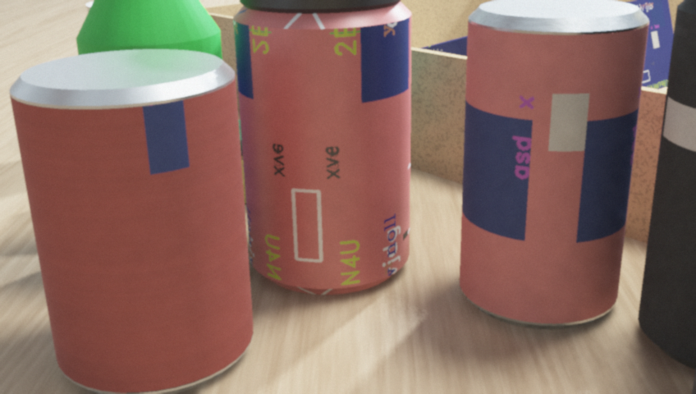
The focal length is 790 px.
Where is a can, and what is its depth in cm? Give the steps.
Pixel: (549, 157)
Opposite edges: (464, 160), (632, 166)
Span in pixels = √((632 - 464)² + (166 - 160)²) = 168 px
True span ≈ 6.3 cm
Depth = focal length × true span / span in pixels = 790 × 6.3 / 168 = 29.6 cm
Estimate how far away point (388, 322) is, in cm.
32.3
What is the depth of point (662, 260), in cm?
28.2
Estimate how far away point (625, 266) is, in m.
0.366
